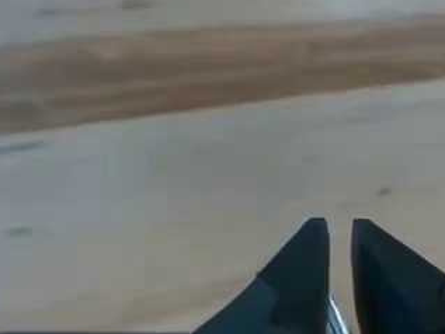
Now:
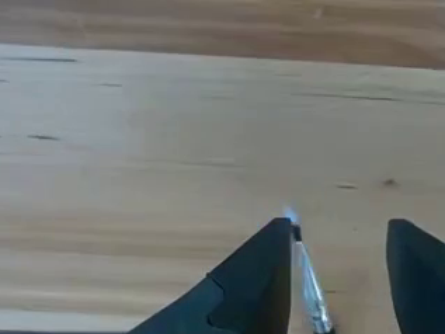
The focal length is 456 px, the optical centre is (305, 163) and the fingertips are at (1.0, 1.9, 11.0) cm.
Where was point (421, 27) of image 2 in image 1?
[395, 46]
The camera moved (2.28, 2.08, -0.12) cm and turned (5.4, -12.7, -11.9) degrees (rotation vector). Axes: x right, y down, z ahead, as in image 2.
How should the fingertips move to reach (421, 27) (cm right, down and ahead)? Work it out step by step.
Match in image 1: (395, 46)
Lens distortion: small
Corrected for the turn = (395, 46) rotated by (-5.4, 12.7, 11.9) degrees = (523, 117)
Parallax in x = 523 - 421 = 102 px
Pixels from centre = 523 - 305 = 218 px
Depth = (focal length * move right - pixels from centre * move ahead) / parallax = (456 * 2.28 - 218 * (-0.12)) / 102 = (1039.68 - (-26.16)) / 102 = 1065.84 / 102 = 10.4 cm
Right of the camera = (x - centre x) * depth / focal length = (421 - 305) * 10.4 / 456 = 2.6 cm
Down from the camera = (y - centre y) * depth / focal length = (27 - 163) * 10.4 / 456 = -3.1 cm
Offset = (right, down, depth) - fingertips = (2.6, -3.1, 10.4) - (1.0, 1.9, 11.0) = (1.6, -5.0, -0.6) cm
Between the fingers? no
